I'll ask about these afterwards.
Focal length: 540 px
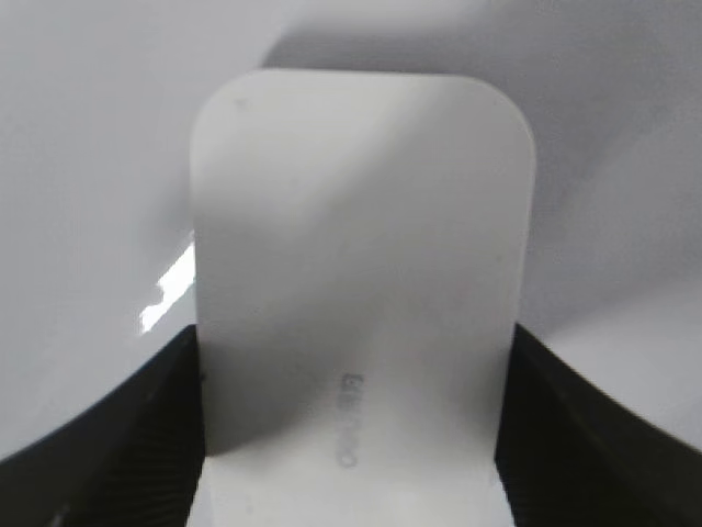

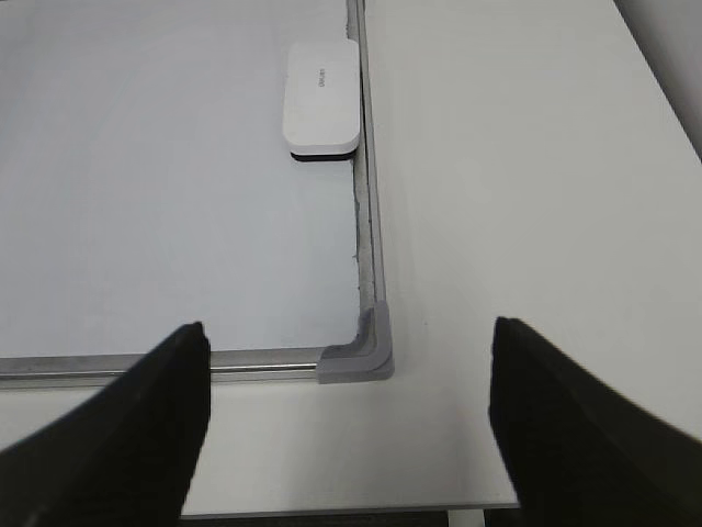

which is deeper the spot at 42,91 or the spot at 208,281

the spot at 42,91

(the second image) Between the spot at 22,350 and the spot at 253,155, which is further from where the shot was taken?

the spot at 253,155

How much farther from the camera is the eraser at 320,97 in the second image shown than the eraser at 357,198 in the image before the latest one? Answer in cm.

35.0 cm

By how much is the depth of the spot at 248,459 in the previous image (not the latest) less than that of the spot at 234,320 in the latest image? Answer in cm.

23.2 cm

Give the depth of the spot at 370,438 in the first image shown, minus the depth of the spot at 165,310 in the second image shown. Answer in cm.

-24.1 cm

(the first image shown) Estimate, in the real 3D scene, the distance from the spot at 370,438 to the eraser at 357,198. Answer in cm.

4.8 cm

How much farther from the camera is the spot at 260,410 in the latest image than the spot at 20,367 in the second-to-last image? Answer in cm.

14.8 cm

